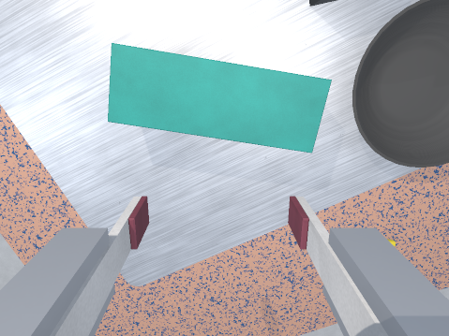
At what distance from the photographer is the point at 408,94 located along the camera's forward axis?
0.981 ft

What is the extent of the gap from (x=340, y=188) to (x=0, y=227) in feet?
1.33

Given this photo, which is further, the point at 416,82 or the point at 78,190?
the point at 78,190

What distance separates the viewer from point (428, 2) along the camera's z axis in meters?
0.24

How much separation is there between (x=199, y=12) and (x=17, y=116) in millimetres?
220

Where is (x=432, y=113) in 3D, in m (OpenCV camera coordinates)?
(0.218, -0.059, 0.306)

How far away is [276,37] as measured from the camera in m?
0.28

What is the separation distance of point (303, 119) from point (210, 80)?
7.8 cm

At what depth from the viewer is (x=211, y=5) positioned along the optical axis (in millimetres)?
267

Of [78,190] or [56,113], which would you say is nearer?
[56,113]

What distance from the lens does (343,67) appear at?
0.29m

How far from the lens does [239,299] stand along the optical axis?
388 millimetres

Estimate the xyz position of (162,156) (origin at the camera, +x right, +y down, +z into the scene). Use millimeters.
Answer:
(-69, -13, 317)

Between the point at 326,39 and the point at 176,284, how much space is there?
0.34 meters

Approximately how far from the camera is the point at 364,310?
64mm

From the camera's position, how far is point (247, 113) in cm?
22.2
